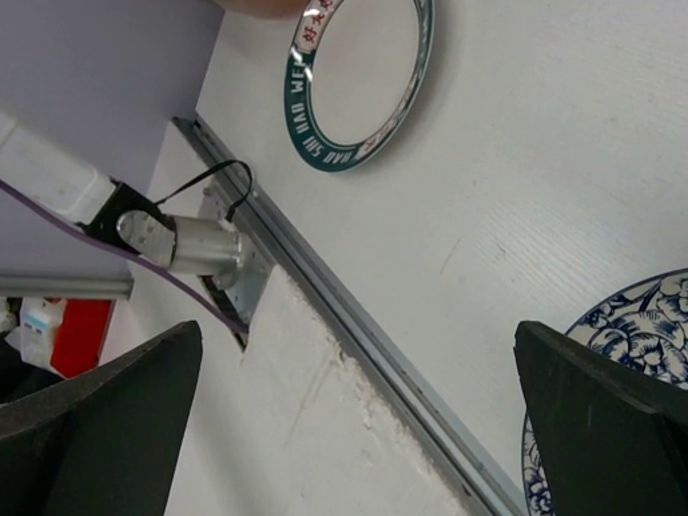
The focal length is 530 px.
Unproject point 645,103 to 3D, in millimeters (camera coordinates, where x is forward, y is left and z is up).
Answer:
(282, -167, 85)

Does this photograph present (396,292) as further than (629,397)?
Yes

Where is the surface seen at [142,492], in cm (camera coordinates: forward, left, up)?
(11.1, 4.2, -4.9)

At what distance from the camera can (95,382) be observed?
10.0cm

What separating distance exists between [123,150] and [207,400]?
40.6cm

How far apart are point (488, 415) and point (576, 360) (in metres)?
0.259

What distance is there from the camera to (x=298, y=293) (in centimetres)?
52.1

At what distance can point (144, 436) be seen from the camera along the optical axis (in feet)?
0.368

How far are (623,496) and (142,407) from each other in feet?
0.305

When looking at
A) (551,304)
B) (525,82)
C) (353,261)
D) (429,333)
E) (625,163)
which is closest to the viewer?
(625,163)

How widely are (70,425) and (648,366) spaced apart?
0.272m

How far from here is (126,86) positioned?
75.4cm

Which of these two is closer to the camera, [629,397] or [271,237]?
[629,397]

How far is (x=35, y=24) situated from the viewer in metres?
0.657

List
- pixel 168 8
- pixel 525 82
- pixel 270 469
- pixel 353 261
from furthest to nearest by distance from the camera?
1. pixel 168 8
2. pixel 270 469
3. pixel 353 261
4. pixel 525 82

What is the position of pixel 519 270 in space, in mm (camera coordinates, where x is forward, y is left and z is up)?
(336, -113, -8)

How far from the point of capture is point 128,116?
30.78 inches

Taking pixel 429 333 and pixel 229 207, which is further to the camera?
pixel 229 207

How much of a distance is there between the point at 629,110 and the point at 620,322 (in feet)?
0.393

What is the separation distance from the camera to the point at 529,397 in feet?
0.444

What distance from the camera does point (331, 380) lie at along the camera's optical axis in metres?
0.472

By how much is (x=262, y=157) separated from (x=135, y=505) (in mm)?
527

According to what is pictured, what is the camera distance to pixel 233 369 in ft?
2.023
